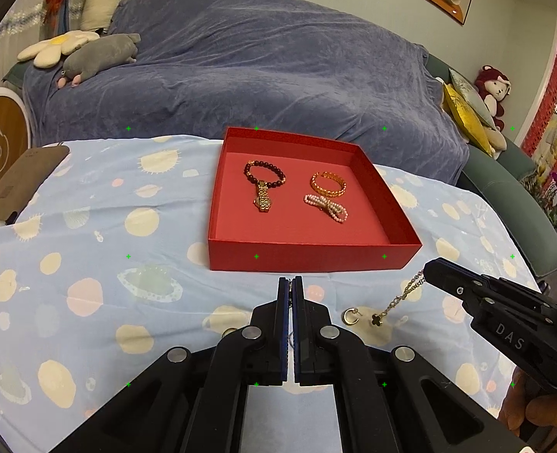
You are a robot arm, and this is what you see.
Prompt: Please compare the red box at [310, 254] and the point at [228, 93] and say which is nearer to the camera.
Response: The red box at [310, 254].

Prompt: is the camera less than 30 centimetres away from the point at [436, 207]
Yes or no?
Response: No.

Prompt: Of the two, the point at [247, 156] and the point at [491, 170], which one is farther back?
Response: The point at [491, 170].

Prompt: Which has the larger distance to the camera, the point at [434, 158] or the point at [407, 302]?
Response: The point at [434, 158].

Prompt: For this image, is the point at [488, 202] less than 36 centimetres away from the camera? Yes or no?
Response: No.

